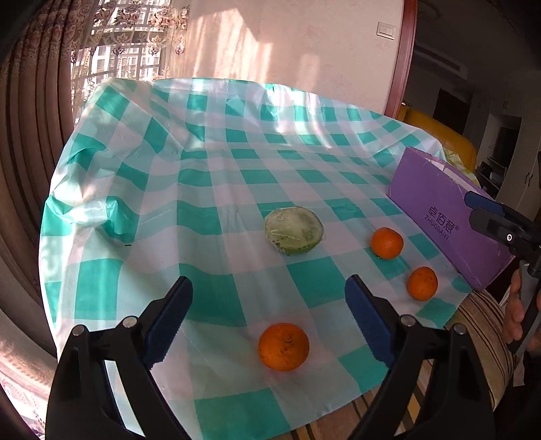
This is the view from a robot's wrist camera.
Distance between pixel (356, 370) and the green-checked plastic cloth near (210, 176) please 33.7 cm
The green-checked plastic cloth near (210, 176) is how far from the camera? 34.0 cm
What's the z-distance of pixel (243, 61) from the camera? 89.2 cm
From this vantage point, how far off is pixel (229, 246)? 22.3 cm
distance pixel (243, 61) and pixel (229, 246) 113.9 cm
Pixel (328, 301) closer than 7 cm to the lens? no
